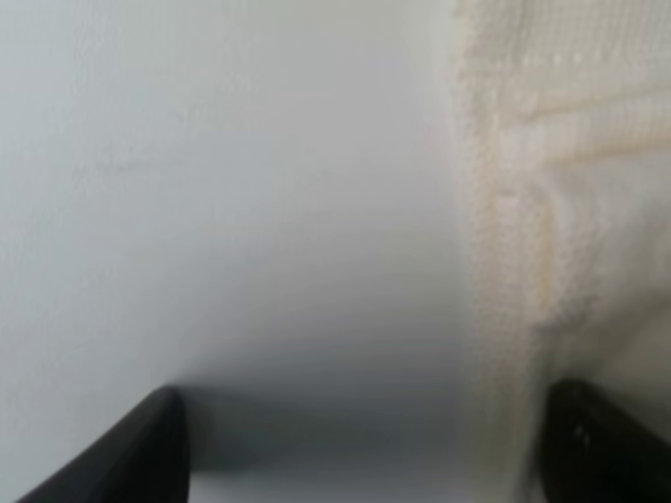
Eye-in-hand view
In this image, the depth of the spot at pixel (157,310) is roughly 11.0 cm.
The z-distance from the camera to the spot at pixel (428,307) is 10.9 cm.
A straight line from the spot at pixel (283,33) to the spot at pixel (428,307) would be 5.0 cm long.
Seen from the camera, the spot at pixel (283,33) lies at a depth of 9.4 cm.
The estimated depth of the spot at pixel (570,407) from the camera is 9.9 cm.
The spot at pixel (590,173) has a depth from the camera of 10.0 cm.
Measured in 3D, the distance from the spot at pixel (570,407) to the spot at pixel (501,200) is 3.4 cm.
